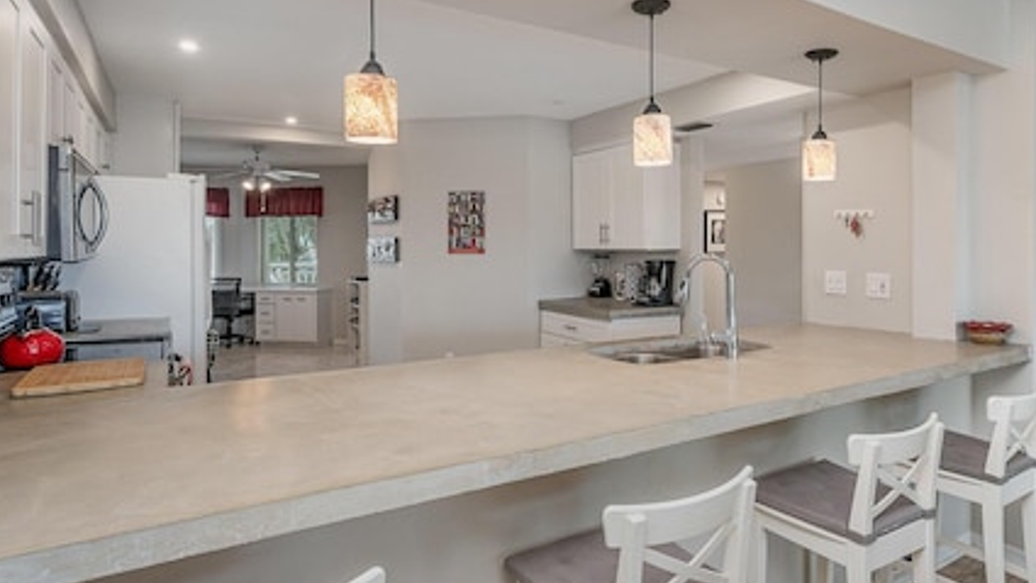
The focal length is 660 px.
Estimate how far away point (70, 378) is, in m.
1.826
